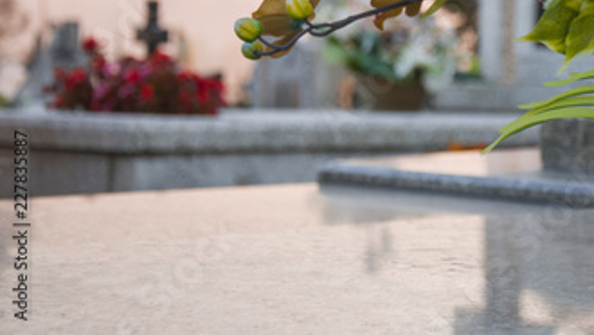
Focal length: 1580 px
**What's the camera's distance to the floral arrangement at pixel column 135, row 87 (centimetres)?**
432.1

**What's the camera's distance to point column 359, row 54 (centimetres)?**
512.0

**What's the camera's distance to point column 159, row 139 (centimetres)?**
367.3

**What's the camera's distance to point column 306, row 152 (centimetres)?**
397.4

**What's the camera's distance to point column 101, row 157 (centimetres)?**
370.2

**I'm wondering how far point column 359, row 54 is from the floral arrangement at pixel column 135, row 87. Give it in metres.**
0.981

